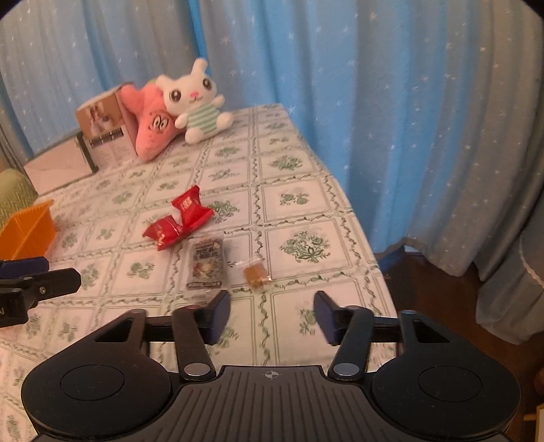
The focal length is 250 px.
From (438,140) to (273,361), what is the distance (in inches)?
34.58

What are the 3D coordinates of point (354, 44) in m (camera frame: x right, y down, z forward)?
(0.231, -0.528, 0.530)

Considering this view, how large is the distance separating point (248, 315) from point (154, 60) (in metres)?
0.82

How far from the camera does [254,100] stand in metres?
0.66

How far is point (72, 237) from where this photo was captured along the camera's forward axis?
36.3cm

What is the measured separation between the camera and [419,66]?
0.52 m

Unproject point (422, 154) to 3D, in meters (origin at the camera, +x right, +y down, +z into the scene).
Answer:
(0.533, -0.284, 0.749)

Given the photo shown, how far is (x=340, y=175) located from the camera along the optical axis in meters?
0.86

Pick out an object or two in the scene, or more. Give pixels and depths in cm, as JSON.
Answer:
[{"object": "small amber candy", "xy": [257, 274], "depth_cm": 24.8}, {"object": "flat printed packet", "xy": [206, 262], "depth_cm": 25.4}]

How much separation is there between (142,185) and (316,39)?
58.8 cm

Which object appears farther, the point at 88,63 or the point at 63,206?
the point at 88,63

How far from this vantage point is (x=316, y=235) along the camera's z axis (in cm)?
28.6

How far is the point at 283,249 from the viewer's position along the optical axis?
0.28m

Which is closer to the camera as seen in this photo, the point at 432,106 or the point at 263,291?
the point at 263,291

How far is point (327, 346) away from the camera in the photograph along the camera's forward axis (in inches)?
7.67

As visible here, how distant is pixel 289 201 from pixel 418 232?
3.086ft

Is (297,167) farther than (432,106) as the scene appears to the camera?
No

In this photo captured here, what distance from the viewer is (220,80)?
2.012ft
